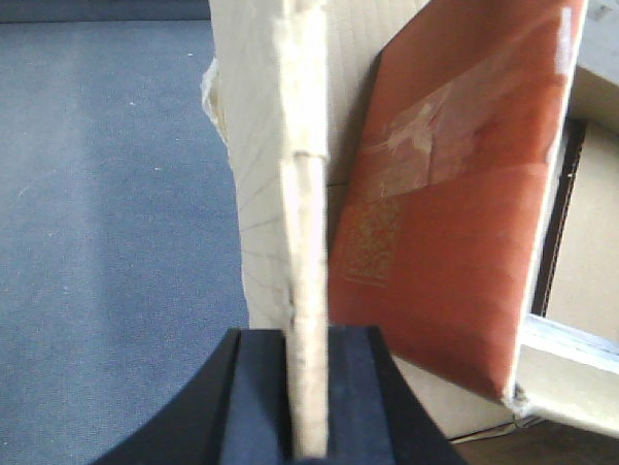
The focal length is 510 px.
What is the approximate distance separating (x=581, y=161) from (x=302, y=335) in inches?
11.28

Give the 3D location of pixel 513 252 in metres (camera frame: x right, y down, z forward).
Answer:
(0.051, 0.005, 0.131)

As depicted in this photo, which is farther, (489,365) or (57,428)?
(57,428)

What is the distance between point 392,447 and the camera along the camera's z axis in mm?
74

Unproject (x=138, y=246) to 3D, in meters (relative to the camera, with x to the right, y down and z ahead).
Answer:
(-0.193, 0.016, 0.572)

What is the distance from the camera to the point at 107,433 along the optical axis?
0.458 metres

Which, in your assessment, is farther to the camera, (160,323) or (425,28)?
(160,323)

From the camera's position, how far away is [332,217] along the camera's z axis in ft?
0.856

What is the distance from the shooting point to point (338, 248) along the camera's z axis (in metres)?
0.241

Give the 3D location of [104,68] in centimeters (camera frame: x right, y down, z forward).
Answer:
(-30.7, -24.6, 75.1)

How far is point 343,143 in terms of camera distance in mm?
264

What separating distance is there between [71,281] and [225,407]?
50.4 cm

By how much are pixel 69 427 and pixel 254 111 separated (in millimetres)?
437

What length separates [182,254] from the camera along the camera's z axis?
567mm

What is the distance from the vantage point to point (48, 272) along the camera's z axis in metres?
0.530

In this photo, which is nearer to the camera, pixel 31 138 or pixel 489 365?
pixel 489 365

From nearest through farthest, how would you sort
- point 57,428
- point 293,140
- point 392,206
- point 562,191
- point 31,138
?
point 293,140 < point 392,206 < point 562,191 < point 57,428 < point 31,138

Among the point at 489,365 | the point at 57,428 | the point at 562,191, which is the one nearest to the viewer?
the point at 489,365

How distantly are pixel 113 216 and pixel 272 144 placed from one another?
0.549 metres

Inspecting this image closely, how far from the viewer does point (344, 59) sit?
26.4 centimetres

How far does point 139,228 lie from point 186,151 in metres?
0.130

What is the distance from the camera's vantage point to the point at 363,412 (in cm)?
8.1

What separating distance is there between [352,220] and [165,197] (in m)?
0.436
